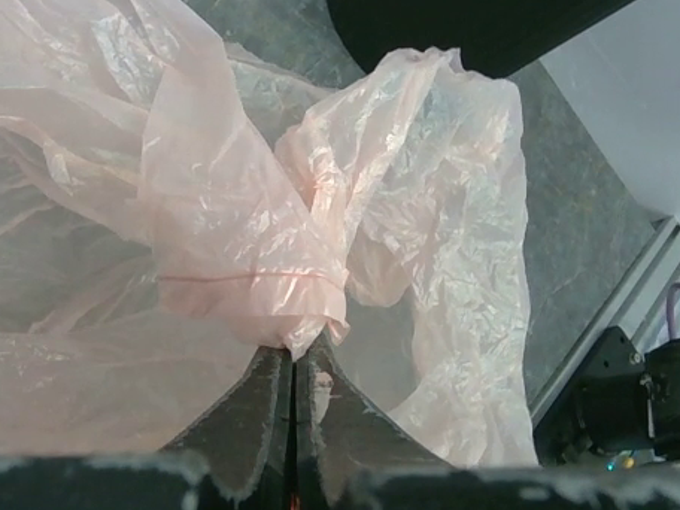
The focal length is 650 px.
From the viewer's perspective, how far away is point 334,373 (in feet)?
0.362

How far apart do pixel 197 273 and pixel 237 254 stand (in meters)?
0.010

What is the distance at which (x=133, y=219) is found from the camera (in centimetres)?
14.6

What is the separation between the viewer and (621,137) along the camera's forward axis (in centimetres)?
74.2

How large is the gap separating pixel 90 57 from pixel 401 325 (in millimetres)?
108

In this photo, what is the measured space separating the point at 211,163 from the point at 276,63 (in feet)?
1.313

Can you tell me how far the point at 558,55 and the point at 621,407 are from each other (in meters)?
0.399

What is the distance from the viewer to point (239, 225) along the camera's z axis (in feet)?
0.442

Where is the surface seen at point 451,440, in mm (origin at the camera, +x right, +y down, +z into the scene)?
(32, 53, 187)

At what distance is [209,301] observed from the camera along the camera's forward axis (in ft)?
0.444

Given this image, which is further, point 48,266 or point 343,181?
point 48,266

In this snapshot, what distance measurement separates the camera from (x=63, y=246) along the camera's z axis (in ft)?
0.568

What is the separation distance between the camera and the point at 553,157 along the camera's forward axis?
679 millimetres

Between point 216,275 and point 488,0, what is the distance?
412 millimetres

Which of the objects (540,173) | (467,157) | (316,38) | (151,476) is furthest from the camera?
(540,173)

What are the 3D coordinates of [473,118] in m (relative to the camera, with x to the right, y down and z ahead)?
(0.040, -0.042, 0.199)

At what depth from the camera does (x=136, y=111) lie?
144mm

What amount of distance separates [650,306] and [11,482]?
0.742 metres

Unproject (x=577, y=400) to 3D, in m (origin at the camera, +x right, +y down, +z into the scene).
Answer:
(0.203, 0.125, 0.562)

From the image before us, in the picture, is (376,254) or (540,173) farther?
(540,173)

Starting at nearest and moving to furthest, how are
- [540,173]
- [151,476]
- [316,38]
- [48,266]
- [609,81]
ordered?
1. [151,476]
2. [48,266]
3. [316,38]
4. [540,173]
5. [609,81]

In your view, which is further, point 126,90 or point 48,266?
point 48,266

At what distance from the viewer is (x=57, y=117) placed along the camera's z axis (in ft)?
0.475
